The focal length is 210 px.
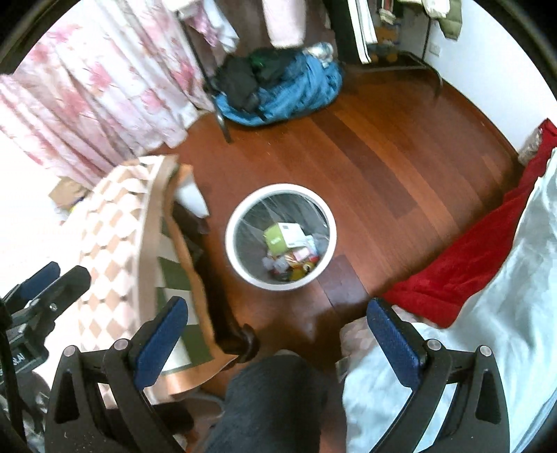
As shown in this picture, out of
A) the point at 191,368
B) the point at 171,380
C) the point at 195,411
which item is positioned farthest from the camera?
the point at 195,411

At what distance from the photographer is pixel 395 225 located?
686 mm

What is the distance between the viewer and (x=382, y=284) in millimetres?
636

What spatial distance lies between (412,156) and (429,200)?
0.718ft

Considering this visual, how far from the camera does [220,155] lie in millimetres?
938

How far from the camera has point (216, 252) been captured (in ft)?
2.56

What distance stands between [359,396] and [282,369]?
0.14 metres

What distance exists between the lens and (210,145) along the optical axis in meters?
0.98

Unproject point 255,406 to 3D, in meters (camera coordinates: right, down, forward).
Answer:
(-0.027, 0.220, 0.212)

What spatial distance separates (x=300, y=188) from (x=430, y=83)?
1.42 m

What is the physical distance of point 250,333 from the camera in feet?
2.14

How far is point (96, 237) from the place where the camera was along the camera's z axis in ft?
1.24

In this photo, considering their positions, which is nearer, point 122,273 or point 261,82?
point 122,273

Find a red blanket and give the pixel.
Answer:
(463, 268)

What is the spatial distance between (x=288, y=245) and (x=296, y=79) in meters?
0.72

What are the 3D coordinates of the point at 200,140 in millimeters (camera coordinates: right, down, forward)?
(-406, -510, 1006)

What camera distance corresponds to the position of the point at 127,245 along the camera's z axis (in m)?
0.34

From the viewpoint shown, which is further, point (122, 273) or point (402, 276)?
point (402, 276)
